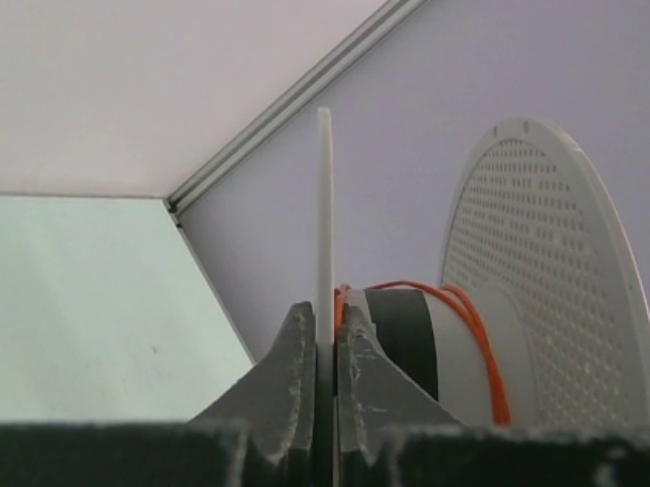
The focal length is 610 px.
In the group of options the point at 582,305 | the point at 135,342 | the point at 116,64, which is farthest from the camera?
the point at 135,342

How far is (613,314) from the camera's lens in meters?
0.129

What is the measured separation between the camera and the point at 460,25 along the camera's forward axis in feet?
2.747

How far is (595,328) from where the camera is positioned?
135mm

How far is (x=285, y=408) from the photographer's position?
8.4 centimetres

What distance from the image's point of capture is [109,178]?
86.9cm

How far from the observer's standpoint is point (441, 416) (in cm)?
8.2

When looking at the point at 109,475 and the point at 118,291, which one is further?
the point at 118,291

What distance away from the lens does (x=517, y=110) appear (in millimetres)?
807

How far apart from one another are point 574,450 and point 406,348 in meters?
0.141

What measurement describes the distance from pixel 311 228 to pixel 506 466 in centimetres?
93.0

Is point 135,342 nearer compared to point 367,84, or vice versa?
point 135,342

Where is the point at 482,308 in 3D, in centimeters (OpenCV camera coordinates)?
(4.8, 2.0, 18.5)

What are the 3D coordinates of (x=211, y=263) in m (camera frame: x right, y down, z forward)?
(-0.197, 0.035, 1.051)

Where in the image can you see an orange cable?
(478, 334)

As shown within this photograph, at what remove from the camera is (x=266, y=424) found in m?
0.078

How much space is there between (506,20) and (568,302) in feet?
2.479

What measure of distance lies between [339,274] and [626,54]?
49.5cm
